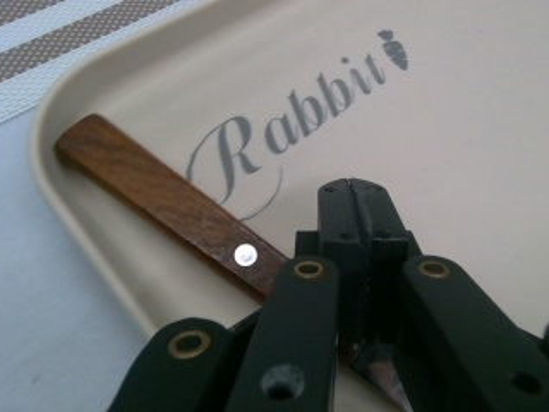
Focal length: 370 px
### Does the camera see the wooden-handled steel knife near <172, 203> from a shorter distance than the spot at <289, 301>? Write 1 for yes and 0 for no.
0

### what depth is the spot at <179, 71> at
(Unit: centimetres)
About 13.2 cm from the camera.

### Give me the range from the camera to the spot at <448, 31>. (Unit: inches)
Approximately 5.8 in.

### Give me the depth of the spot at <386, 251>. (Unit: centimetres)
I'd say 7.5 cm.

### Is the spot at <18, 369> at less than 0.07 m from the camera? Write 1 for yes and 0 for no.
0

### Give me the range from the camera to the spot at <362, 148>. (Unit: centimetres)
The spot at <362, 148> sits about 12.4 cm away.

